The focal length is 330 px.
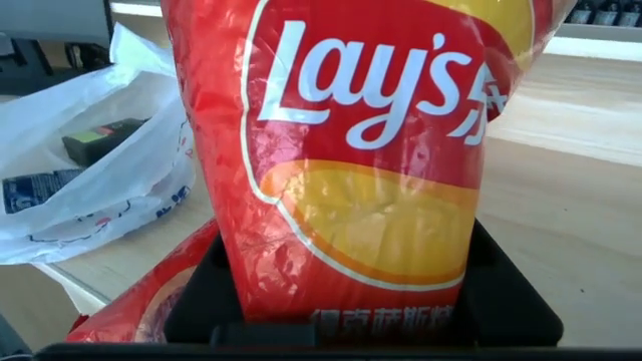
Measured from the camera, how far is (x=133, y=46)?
393 millimetres

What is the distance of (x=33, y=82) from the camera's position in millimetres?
750

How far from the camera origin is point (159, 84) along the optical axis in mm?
480

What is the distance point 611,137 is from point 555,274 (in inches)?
11.31

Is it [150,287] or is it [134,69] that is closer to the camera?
[150,287]

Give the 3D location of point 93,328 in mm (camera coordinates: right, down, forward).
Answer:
(-69, 45, 100)

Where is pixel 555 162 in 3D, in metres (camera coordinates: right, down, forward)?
(0.327, -0.026, 0.450)

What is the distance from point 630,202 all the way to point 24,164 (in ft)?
2.357

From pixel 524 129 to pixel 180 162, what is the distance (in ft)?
1.615

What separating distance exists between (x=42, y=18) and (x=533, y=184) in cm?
94.9

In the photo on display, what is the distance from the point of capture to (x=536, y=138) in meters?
0.494

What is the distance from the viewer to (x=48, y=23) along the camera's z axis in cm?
67.9

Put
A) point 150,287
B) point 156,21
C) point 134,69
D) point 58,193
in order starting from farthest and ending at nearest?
point 156,21 > point 134,69 > point 58,193 > point 150,287

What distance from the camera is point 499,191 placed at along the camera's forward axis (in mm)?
396

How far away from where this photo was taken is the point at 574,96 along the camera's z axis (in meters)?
0.444

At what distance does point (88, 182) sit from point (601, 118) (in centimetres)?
61.6

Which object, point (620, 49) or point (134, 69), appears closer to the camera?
point (620, 49)

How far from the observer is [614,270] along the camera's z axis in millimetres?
296

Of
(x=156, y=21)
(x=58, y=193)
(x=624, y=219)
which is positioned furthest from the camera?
(x=156, y=21)

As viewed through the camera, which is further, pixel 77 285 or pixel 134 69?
pixel 134 69

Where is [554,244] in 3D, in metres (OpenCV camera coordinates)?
(0.233, 0.062, 0.323)

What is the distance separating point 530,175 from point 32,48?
1.017 m

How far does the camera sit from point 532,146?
1.604 ft
